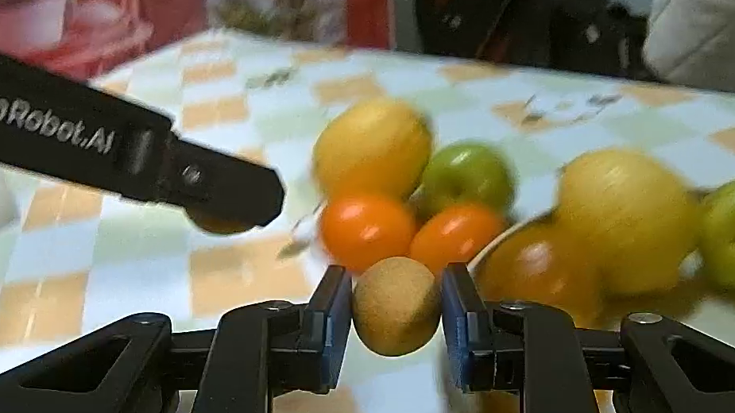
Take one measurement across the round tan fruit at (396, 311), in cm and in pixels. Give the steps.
Actual size ≈ 2.3 cm
Edges: (394, 257), (399, 356)
Apparent size = √((399 - 394)² + (356 - 257)²) = 99 px
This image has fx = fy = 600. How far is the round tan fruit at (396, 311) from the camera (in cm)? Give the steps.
Depth = focal length · actual size / apparent size = 600 · 2.3 / 99 = 13.9 cm
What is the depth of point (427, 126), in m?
0.297
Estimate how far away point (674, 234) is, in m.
0.206
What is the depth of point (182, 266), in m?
0.280
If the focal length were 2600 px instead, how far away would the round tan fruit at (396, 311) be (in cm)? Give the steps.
Depth = focal length · actual size / apparent size = 2600 · 2.3 / 99 = 60.4 cm
